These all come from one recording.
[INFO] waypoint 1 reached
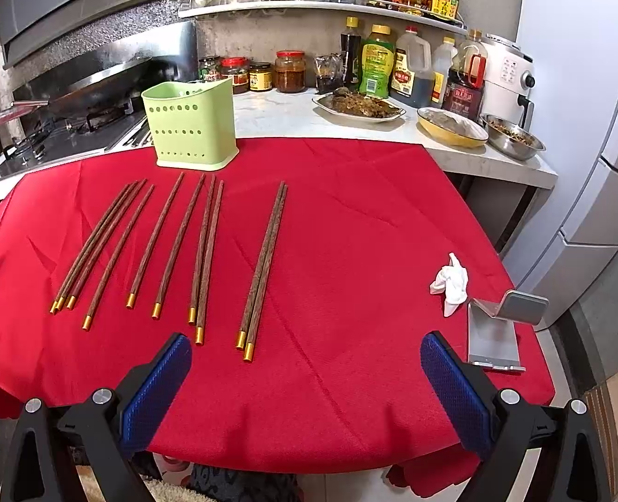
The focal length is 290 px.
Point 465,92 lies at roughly 0.598 m from the camera.
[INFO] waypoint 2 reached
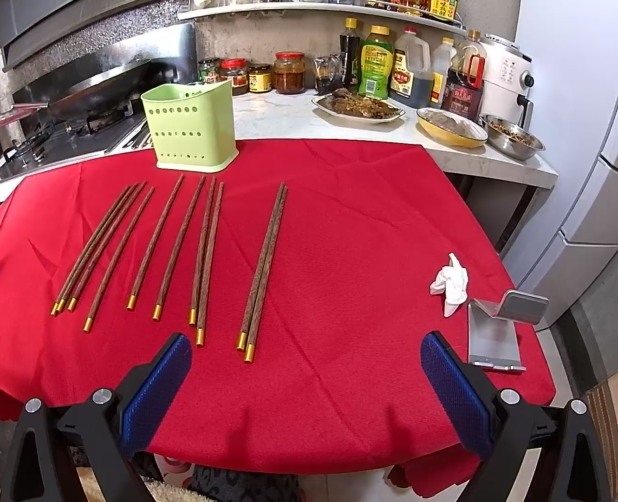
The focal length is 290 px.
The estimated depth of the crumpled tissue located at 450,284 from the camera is 0.254 m.
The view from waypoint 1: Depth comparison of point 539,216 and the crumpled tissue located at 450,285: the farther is point 539,216.
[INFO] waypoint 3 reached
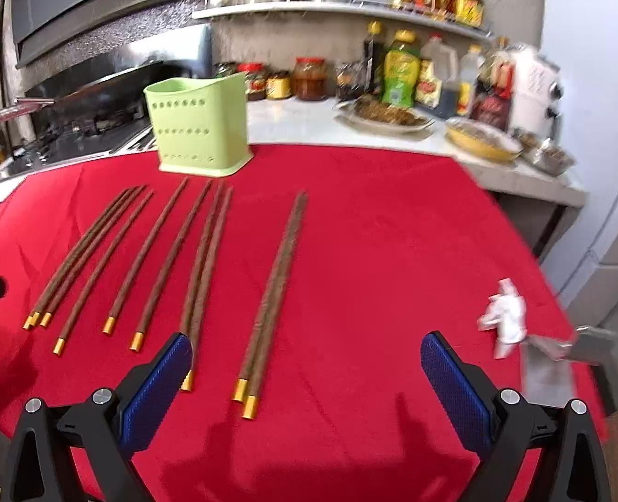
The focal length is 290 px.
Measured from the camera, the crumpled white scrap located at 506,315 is 0.181 m away.
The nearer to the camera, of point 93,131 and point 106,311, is point 106,311.
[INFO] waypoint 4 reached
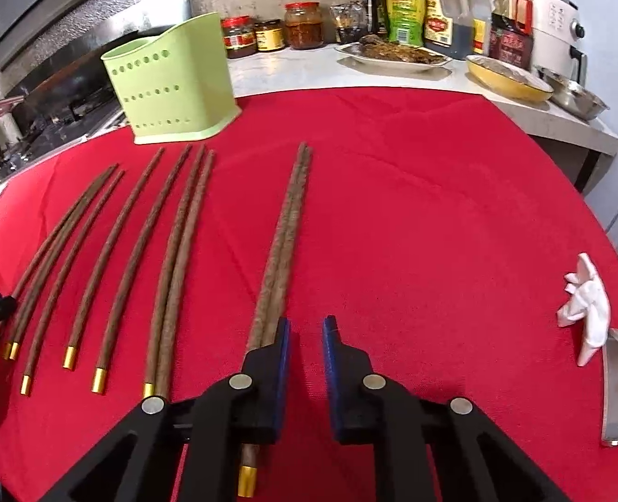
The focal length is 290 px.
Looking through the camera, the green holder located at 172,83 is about 0.233 m away.
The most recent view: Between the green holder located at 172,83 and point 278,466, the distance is 0.325 m.
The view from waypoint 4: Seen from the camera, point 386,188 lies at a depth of 0.203 m.
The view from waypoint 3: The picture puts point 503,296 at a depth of 0.193 m.
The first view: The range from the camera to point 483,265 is 0.306 m.
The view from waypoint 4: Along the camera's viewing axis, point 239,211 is 0.200 m out.
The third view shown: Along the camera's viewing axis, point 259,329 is 0.200 m out.
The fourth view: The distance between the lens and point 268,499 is 0.087 m.
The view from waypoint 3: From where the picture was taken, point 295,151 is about 0.435 m away.
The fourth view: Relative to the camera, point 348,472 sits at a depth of 0.094 m.
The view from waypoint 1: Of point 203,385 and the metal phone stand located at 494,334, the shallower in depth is point 203,385.
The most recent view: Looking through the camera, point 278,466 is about 0.098 m away.
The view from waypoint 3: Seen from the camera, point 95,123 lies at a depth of 0.535 m.
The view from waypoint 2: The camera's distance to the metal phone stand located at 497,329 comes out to 0.242 m.
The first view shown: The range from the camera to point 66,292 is 0.242 m.
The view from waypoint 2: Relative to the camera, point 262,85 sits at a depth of 0.753 m.
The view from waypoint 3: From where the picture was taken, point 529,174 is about 0.481 m away.
